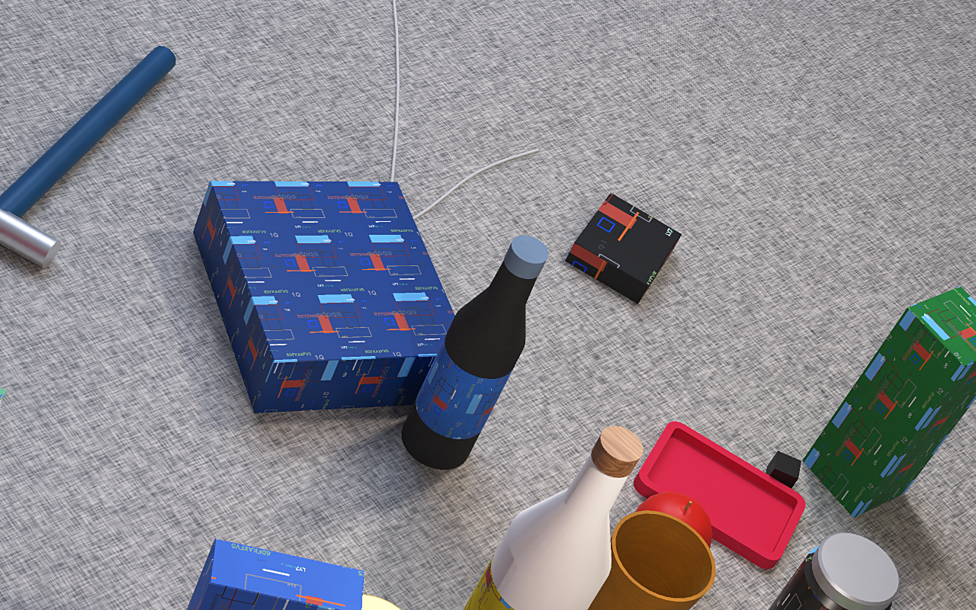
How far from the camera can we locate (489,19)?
2.141 meters

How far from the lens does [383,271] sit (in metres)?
1.722

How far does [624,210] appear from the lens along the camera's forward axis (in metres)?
1.952

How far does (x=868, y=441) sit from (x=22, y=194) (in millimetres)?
751

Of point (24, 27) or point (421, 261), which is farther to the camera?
point (24, 27)

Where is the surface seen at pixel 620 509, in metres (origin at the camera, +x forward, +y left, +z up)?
(1.713, -0.111, -0.172)

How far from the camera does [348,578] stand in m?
1.323

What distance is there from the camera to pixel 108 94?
182.4cm

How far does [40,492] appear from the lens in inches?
60.01

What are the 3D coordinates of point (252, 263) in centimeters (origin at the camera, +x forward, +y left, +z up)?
(167.6, 19.4, 3.4)

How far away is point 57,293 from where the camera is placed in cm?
166.9

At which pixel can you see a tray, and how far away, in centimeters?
(724, 493), 176.3 centimeters

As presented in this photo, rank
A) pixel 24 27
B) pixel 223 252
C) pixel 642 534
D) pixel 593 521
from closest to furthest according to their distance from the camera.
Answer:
pixel 593 521
pixel 642 534
pixel 223 252
pixel 24 27

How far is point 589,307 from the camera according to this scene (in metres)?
1.877

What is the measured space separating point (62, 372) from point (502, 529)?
37.4cm

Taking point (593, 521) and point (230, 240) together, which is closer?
point (593, 521)

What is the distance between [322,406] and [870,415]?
473 millimetres

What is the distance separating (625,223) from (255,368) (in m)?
0.452
